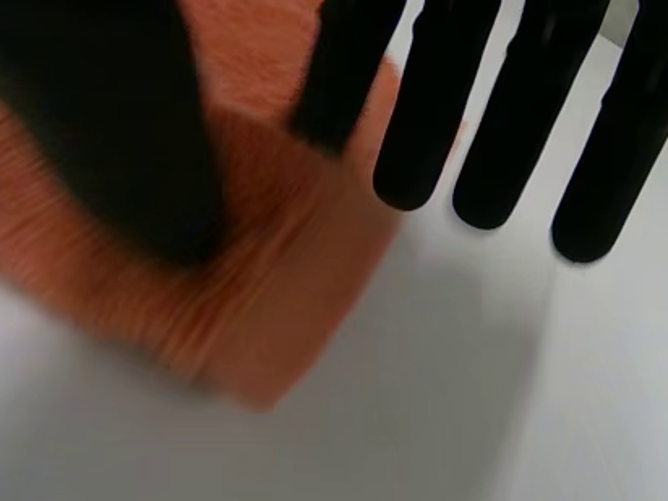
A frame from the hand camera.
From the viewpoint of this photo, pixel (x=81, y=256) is 13.7 cm away.
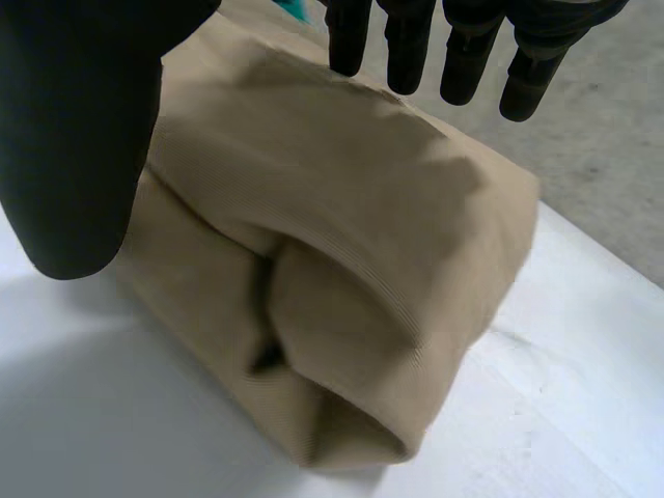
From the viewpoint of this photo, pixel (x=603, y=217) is 60.1 cm away.
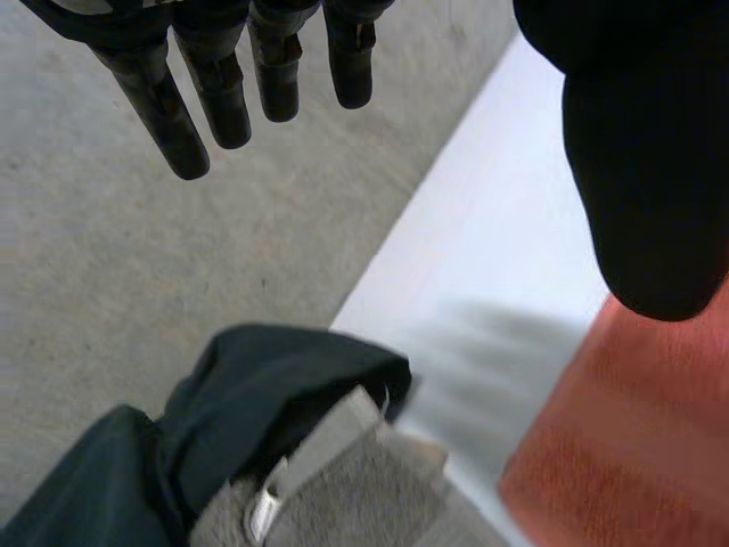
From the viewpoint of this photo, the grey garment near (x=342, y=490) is 19.2 cm away.
